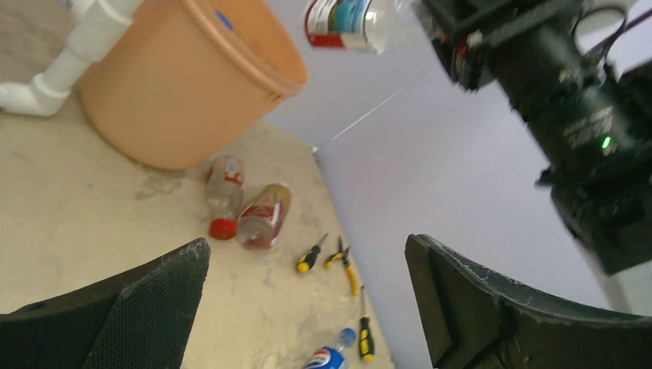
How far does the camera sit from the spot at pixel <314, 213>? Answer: Close to 84.3 centimeters.
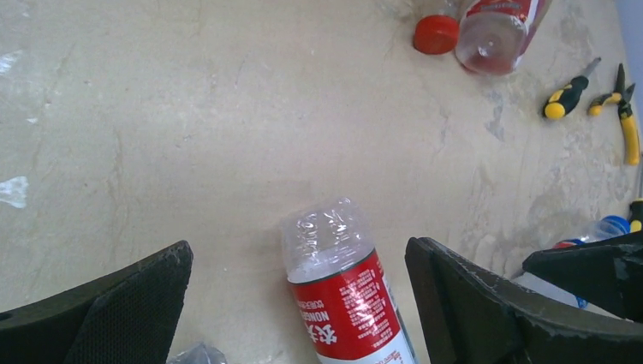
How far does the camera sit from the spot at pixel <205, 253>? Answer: Close to 24.1 centimeters.
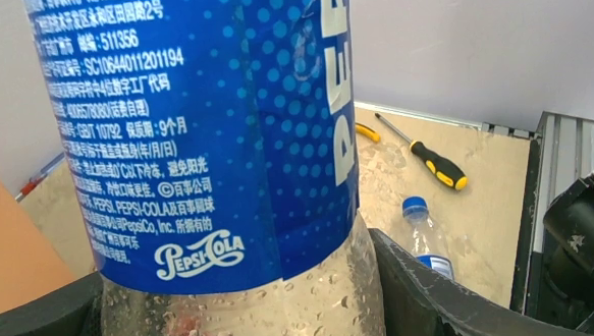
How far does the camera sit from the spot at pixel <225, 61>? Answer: Close to 6.6 centimeters.
